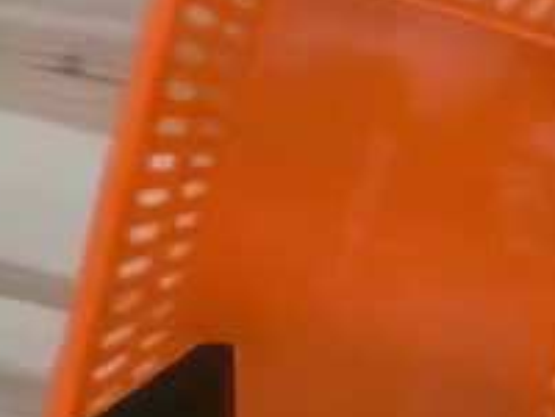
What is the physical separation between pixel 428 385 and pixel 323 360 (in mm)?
28

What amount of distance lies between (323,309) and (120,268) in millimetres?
74

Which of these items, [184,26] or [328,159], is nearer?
[184,26]

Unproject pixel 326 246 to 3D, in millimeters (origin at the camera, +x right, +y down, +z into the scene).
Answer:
(12, 10, 229)

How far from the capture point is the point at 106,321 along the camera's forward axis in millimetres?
173

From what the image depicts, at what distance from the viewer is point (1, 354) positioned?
0.774 ft

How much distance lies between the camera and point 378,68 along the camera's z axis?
0.221 metres

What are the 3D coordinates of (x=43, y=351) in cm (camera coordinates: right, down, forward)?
(-6.1, 3.7, 23.5)

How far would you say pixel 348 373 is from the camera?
0.767ft

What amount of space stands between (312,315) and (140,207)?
7.4 cm

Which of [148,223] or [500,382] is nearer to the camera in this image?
[148,223]

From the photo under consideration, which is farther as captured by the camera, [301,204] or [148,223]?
[301,204]

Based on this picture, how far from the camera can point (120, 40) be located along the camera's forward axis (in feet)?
0.730

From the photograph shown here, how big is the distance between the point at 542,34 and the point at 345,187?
0.198 feet

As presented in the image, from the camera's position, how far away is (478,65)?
220mm

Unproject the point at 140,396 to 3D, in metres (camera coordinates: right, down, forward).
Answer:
(-0.013, 0.018, 0.088)

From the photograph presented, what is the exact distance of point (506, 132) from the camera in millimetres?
222

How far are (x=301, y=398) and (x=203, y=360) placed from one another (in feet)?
0.462

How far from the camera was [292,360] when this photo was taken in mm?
233

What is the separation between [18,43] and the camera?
0.223 m
